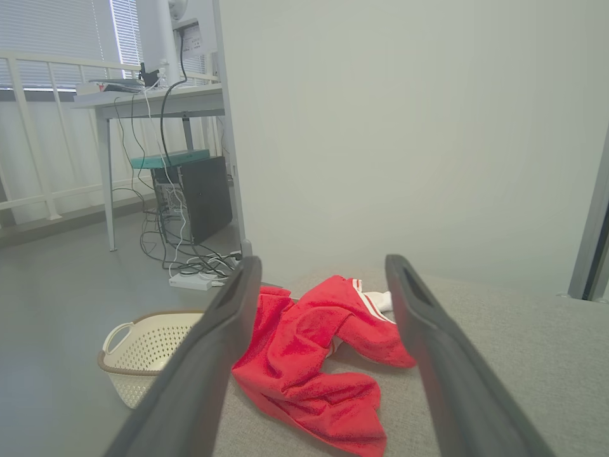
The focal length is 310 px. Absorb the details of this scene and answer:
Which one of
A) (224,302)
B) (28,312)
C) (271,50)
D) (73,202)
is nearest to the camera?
(224,302)

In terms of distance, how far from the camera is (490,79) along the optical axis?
63.3 centimetres

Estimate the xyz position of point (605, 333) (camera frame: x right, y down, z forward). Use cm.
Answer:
(36.7, 12.7, 33.6)

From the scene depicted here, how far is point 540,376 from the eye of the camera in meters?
0.283

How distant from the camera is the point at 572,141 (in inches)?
22.99

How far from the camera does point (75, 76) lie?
2322 mm

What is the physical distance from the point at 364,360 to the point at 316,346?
7.3 centimetres

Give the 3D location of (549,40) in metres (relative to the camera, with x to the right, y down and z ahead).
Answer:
(0.470, -0.364, 0.563)

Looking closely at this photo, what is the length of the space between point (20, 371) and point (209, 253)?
89.7 centimetres

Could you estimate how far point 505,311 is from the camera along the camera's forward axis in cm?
40.0

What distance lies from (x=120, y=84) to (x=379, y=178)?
127.1cm

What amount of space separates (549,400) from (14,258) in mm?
2541

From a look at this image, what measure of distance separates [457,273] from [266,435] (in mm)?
675

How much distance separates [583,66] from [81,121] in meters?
2.890

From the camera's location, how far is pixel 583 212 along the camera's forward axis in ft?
1.983

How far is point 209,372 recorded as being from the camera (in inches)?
2.59

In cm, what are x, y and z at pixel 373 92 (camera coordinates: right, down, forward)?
(17.1, -33.6, 77.2)

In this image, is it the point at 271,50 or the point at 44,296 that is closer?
the point at 271,50

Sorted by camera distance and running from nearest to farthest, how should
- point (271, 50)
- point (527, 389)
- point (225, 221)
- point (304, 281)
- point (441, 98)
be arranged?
point (527, 389), point (304, 281), point (441, 98), point (271, 50), point (225, 221)

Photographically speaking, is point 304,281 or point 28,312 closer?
point 304,281

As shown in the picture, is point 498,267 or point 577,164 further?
point 498,267

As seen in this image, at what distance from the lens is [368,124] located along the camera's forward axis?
2.631ft

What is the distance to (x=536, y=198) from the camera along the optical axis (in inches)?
25.36
